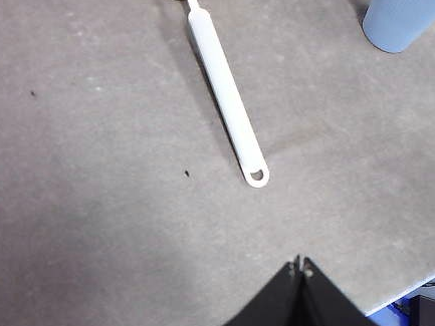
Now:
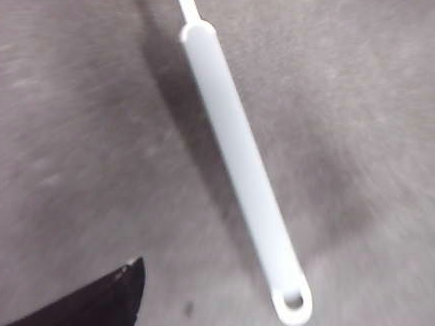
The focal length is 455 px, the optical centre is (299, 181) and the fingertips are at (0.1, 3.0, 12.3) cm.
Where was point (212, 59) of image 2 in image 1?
[208, 29]
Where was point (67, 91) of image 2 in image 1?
[109, 43]
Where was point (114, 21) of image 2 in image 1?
[141, 10]
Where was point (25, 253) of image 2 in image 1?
[80, 125]
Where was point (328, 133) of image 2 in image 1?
[278, 89]
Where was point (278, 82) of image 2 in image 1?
[246, 58]
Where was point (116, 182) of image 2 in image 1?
[140, 96]
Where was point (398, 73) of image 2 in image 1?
[322, 64]
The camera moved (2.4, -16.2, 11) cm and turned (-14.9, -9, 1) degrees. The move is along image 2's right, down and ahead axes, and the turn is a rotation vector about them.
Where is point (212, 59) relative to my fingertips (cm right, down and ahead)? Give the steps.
Match in image 1: (208, 29)
Lens distortion: small
Corrected for the turn = (208, 29) rotated by (14.9, 9, -1) degrees = (270, -112)
Shift in y = -112 - 59 = -171 px
Pixels from centre = -112 - 181 = -293 px
Depth = (focal length * move down - pixels from centre * move ahead) / shift = (455 * (-16.2) - (-293) * 11) / (-171) = (-7371 - (-3223)) / (-171) = -4148 / (-171) = 24.3 cm
Right of the camera = (x - centre x) * depth / focal length = (212 - 299) * 24.3 / 455 = -4.6 cm
Down from the camera = (y - centre y) * depth / focal length = (59 - 181) * 24.3 / 455 = -6.5 cm
From the fingertips = (right, down, depth) - fingertips = (-4.6, -6.5, 24.3) - (0.1, 3.0, 12.3) = (-4.7, -9.5, 12.0) cm
Would the fingertips close on that exact spot? no
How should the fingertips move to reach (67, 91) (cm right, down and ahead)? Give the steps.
Match in image 1: (109, 43)
Lens distortion: small
Corrected for the turn = (109, 43) rotated by (14.9, 9, -1) degrees = (168, -85)
Shift in y = -85 - 91 = -176 px
Pixels from centre = -85 - 181 = -266 px
Depth = (focal length * move down - pixels from centre * move ahead) / shift = (455 * (-16.2) - (-266) * 11) / (-176) = (-7371 - (-2926)) / (-176) = -4445 / (-176) = 25.3 cm
Right of the camera = (x - centre x) * depth / focal length = (67 - 299) * 25.3 / 455 = -12.9 cm
Down from the camera = (y - centre y) * depth / focal length = (91 - 181) * 25.3 / 455 = -5.0 cm
From the fingertips = (right, down, depth) - fingertips = (-12.9, -5.0, 25.3) - (0.1, 3.0, 12.3) = (-13.0, -8.0, 13.0) cm
Would the fingertips close on that exact spot? no
